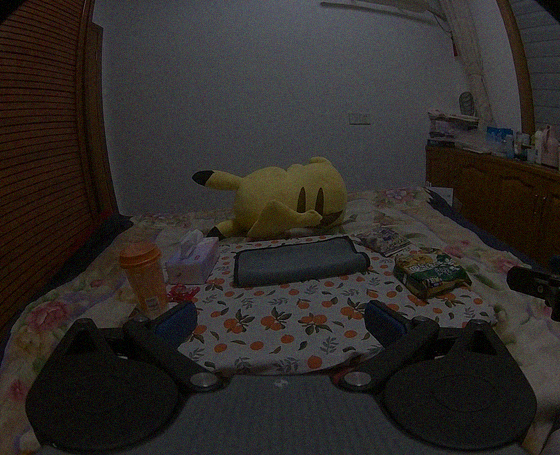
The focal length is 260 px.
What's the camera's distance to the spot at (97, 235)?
0.80 metres
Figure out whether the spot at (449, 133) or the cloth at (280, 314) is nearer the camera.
The cloth at (280, 314)
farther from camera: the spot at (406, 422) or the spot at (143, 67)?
The spot at (143, 67)
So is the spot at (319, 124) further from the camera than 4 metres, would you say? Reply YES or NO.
NO
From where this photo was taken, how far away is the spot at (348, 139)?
1.84 metres
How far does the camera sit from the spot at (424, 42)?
1.49 metres
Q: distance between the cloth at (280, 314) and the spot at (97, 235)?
0.79 metres
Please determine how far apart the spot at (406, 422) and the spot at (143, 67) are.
2.33 metres
